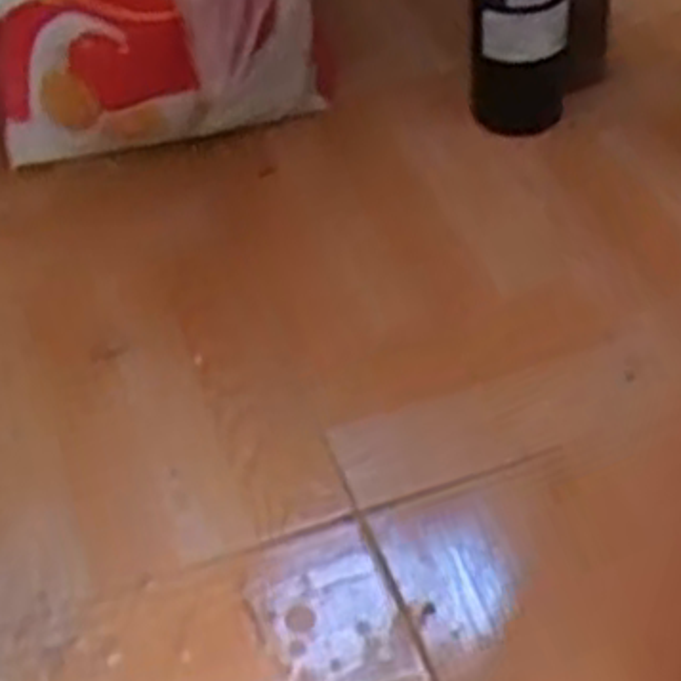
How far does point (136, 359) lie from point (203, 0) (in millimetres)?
244

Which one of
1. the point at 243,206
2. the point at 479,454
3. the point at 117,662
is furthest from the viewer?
the point at 243,206

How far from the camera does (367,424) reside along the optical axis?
757 millimetres

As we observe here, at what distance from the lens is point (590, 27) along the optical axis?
3.073 feet

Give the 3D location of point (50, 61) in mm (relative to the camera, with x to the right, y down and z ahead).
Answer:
(-213, -204, 878)

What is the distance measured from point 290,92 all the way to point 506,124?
0.17 m

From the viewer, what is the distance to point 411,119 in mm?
980

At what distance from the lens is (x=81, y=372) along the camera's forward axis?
0.81 metres

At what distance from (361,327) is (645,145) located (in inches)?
10.89

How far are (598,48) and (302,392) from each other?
0.39 metres

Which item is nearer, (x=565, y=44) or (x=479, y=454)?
(x=479, y=454)

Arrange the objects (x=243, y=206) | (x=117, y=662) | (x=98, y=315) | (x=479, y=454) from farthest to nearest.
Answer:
(x=243, y=206) > (x=98, y=315) > (x=479, y=454) > (x=117, y=662)

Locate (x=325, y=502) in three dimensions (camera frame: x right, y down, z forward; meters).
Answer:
(-0.009, 0.094, 0.724)

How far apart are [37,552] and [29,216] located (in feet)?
1.04

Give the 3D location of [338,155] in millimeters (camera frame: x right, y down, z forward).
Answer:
(-1, -148, 977)

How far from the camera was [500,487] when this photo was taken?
71.5 centimetres

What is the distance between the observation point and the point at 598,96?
959 mm

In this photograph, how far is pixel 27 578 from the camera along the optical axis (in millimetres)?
690

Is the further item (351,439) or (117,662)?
(351,439)

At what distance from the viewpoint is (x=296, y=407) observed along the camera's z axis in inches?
30.69

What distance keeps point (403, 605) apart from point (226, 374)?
214 millimetres

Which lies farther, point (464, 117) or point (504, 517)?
point (464, 117)

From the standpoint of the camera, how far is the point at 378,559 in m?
0.69
